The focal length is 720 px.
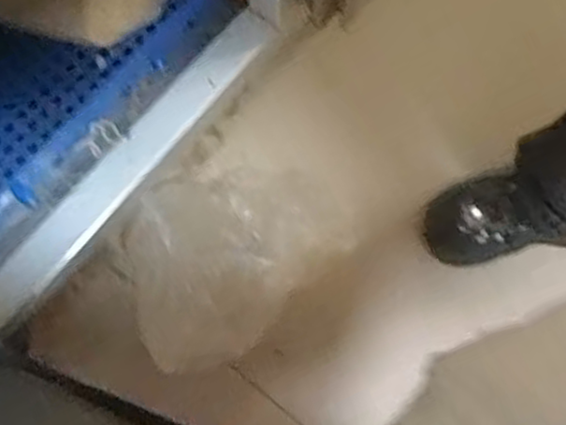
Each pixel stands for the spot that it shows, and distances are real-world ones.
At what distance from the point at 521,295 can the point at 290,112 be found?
44.6 cm

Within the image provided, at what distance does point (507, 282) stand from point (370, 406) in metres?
0.274

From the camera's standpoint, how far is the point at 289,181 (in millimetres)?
1052

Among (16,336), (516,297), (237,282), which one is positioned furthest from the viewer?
(516,297)

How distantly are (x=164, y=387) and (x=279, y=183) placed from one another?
326mm

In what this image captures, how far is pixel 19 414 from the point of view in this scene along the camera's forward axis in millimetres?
795

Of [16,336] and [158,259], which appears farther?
[158,259]

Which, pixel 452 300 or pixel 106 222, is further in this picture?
pixel 452 300

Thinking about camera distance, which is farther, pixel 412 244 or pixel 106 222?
pixel 412 244

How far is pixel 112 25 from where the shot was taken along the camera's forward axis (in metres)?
0.840

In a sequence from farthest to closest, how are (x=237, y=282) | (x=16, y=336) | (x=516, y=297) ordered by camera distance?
(x=516, y=297) → (x=237, y=282) → (x=16, y=336)

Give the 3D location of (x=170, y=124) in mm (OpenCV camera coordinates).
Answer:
(-139, -109, 889)

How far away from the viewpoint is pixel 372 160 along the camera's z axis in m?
1.136

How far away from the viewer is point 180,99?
89.2 centimetres

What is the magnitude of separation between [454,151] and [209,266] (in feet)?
1.472

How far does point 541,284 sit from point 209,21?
0.585m

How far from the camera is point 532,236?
94.2cm

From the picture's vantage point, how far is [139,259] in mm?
930

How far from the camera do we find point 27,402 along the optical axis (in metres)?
0.806

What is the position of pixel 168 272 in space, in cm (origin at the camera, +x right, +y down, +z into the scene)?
(-14.7, 7.8, 92.6)

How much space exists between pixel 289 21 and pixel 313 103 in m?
0.251

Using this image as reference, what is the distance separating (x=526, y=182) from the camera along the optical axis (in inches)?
36.32

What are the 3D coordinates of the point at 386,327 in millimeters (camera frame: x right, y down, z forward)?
(146, 161, 1019)
